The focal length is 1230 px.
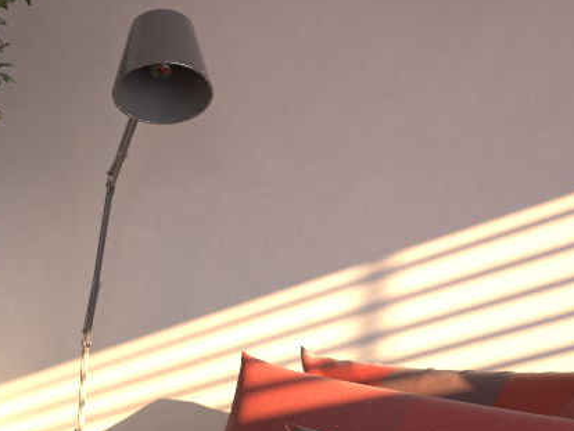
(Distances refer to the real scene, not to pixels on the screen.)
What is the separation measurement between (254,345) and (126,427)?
1.56ft

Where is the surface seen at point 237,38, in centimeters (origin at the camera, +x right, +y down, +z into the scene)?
(-12, -43, 310)

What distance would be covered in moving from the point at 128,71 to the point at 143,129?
927 mm

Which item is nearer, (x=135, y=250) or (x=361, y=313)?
(x=361, y=313)

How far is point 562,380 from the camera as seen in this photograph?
2.29m

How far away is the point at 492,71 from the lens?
268 cm

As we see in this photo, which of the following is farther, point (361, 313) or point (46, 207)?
point (46, 207)

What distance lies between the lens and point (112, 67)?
3348 mm

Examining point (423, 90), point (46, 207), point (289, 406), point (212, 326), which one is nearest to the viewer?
point (289, 406)

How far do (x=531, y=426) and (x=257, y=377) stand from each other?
20.0 inches

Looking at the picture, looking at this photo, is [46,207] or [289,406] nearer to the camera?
[289,406]

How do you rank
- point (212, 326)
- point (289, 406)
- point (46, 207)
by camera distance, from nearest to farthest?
point (289, 406)
point (212, 326)
point (46, 207)

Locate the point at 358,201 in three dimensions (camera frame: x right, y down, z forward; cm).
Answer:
(16, -3, 284)

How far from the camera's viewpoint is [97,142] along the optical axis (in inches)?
132

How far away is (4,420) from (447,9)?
1700 mm

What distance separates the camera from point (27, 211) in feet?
11.5

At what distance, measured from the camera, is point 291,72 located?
299 centimetres

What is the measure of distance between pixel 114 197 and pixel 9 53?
0.63 meters

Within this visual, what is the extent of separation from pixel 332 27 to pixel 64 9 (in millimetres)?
915

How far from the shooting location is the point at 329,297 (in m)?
2.86

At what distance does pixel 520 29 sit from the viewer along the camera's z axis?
2.65m

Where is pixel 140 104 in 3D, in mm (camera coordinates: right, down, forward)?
(-292, -219, 2479)

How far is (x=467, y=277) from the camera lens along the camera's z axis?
2656mm
